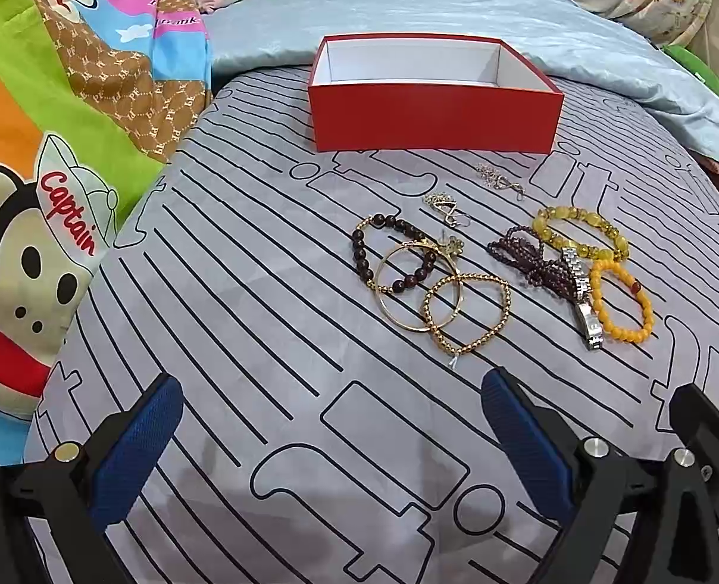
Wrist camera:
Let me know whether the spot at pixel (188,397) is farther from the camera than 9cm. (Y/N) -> Y
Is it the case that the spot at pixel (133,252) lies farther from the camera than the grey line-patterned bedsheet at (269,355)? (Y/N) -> Y
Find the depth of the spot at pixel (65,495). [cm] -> 4.7cm
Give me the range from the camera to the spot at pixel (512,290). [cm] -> 22.3cm
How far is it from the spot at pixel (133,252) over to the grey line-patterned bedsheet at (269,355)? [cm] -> 15.2cm
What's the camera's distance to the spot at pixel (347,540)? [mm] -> 142mm
